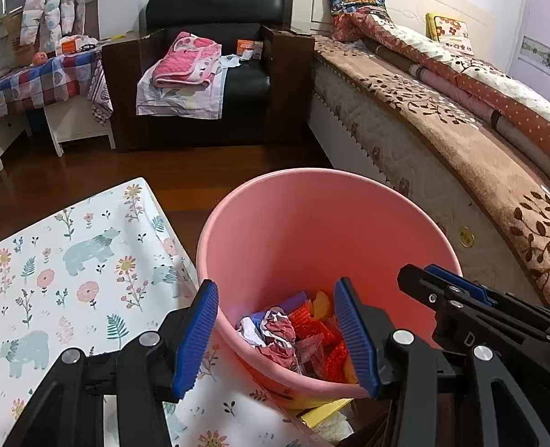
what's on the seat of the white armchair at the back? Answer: the armchair is actually black, and it has some folded cloths or towels on it.
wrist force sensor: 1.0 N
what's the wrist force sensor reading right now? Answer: 1.0 N
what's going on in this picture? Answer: a gripper is reaching toward a round tub with crumpled wrappers in it, in a room with a patterned cloth, an armchair and a bed or couch.
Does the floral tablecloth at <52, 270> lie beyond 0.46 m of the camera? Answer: no
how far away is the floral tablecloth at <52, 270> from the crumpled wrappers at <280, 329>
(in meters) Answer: 0.266
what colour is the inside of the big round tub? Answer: pink
